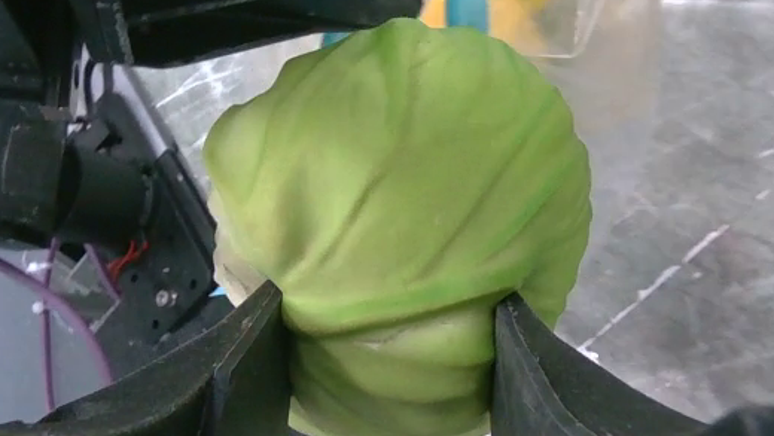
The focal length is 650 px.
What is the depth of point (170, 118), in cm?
47.0
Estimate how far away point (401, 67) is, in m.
0.125
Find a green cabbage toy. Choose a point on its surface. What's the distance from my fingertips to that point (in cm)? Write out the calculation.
Where the fingertips would meet: at (394, 294), depth: about 14.9 cm
Green cabbage toy: at (401, 179), depth: about 11.8 cm
Ahead = object depth - fingertip depth = 11.8 - 14.9 = -3.1 cm
Right of the fingertips: about 0.2 cm
Down from the fingertips: about -2.5 cm
Straight-line distance = sqrt(ahead^2 + right^2 + down^2) = sqrt((-3.1)^2 + 0.2^2 + (-2.5)^2) = 4.0 cm
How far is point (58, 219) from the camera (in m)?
0.387
